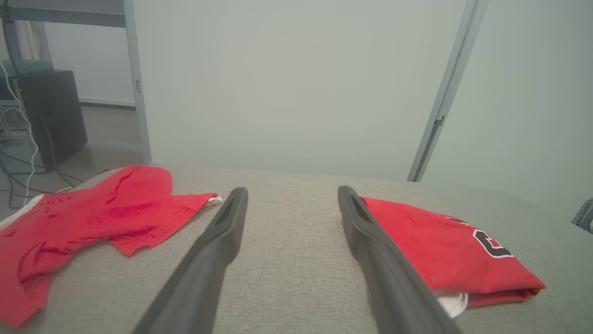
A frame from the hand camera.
camera depth of the spot at (68, 101): 122.8cm
Euclidean distance the spot at (419, 125) to the spot at (96, 144): 195.7cm
distant one of the spot at (283, 300), the spot at (287, 204): The spot at (287, 204)
farther one between the spot at (172, 40) and the spot at (237, 273): The spot at (172, 40)
distance between the spot at (237, 273) and the spot at (287, 204): 15.4cm
camera range to the spot at (96, 144): 152.7cm
the spot at (419, 125) depth estimate: 80.1cm
